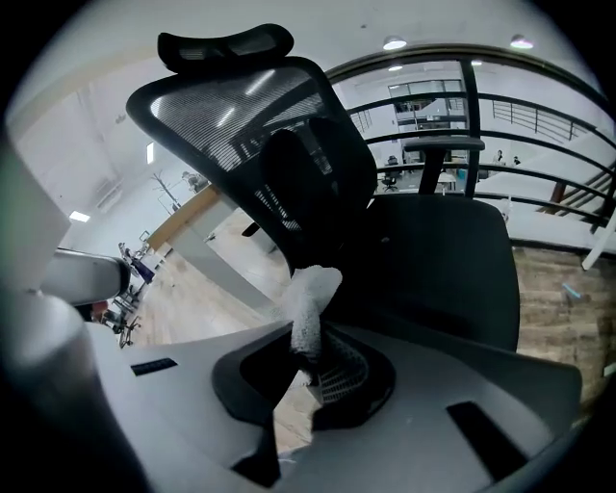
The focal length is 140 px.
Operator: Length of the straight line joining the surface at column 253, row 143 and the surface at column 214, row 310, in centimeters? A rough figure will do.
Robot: 147
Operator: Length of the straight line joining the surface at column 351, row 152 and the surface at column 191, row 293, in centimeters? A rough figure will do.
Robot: 217
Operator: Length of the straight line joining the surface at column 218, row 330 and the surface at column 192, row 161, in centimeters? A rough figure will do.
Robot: 132
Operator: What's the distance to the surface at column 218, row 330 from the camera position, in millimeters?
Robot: 1005
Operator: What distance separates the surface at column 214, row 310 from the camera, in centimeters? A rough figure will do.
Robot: 117
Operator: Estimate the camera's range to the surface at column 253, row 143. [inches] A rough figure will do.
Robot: 8
